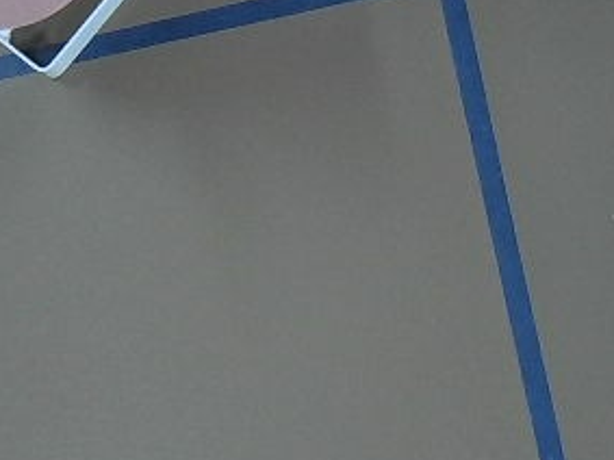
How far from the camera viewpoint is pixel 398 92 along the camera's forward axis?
0.442 m

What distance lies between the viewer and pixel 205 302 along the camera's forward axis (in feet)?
1.463

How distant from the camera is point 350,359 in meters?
0.439

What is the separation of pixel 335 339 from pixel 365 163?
78 mm

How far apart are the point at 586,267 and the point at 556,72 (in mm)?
86

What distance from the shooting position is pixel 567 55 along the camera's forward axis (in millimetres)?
436

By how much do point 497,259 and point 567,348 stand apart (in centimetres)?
4.8

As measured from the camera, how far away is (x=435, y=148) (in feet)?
1.441

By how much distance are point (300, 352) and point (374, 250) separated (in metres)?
0.055

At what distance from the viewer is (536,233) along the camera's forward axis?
434mm

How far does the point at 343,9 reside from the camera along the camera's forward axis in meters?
0.445

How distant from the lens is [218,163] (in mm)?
448

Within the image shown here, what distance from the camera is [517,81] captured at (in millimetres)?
437

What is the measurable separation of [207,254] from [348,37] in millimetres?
114

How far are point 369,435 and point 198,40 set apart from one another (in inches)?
7.46

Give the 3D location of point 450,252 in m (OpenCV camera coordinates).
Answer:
(0.062, 0.010, 0.437)

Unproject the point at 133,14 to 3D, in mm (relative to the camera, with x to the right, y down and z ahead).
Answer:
(-77, -96, 452)

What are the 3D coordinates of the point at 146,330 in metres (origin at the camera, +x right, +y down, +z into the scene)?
(-0.071, 0.045, 0.448)
